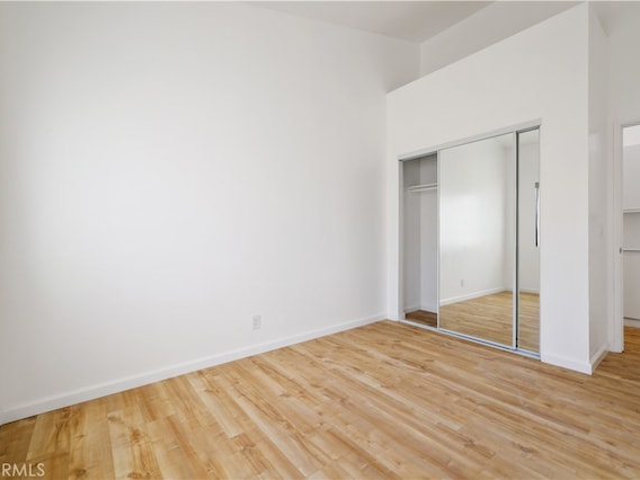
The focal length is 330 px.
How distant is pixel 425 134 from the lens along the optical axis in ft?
12.2

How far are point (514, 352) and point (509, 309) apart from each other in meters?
0.39

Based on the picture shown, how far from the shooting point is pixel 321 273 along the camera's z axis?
11.9ft

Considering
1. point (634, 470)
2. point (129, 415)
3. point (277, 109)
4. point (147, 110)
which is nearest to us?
point (634, 470)

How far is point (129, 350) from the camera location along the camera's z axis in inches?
100

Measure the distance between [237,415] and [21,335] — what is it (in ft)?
4.86

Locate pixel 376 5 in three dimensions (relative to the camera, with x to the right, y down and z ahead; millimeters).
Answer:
(606, -2493, 3549)

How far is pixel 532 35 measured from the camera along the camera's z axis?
2836mm

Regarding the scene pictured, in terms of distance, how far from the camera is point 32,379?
2208mm

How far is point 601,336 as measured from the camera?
9.63 feet

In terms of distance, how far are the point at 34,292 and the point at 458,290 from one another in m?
3.73

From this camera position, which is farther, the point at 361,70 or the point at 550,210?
the point at 361,70

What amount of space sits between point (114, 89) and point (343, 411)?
2.77m

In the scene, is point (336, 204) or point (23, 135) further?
point (336, 204)

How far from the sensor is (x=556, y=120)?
2.72 m

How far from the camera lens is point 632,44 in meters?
3.00

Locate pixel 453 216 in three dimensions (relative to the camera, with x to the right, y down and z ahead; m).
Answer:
(1.46, -0.25, 3.64)

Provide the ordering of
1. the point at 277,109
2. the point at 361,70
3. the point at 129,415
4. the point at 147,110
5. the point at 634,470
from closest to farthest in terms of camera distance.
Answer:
the point at 634,470, the point at 129,415, the point at 147,110, the point at 277,109, the point at 361,70

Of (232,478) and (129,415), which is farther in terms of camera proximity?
(129,415)

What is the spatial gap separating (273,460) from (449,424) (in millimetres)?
1029

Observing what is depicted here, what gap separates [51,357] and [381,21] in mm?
4458

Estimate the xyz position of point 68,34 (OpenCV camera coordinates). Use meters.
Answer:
(-1.71, -1.40, 2.30)

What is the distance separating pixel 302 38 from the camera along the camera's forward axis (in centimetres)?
348
